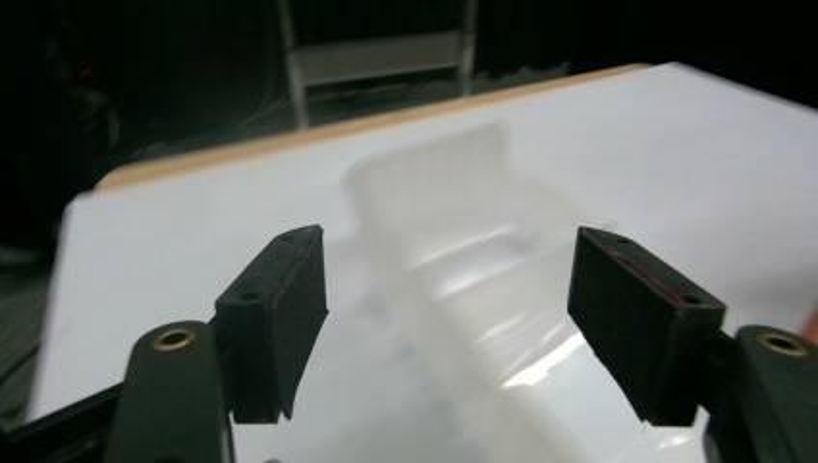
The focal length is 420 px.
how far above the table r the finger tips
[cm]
The tips are 14.0 centimeters up.

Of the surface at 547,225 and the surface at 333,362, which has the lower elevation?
It's the surface at 333,362.

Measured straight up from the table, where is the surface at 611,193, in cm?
It's 0.0 centimeters up.

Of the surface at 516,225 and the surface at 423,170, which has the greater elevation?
It's the surface at 423,170.

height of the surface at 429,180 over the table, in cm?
It's 6.6 centimeters up.

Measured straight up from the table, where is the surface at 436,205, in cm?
Its height is 4.5 centimeters.

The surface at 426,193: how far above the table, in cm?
Its height is 5.7 centimeters.

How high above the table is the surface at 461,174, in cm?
Its height is 6.4 centimeters.

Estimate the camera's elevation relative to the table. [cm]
It's 22.0 centimeters up.

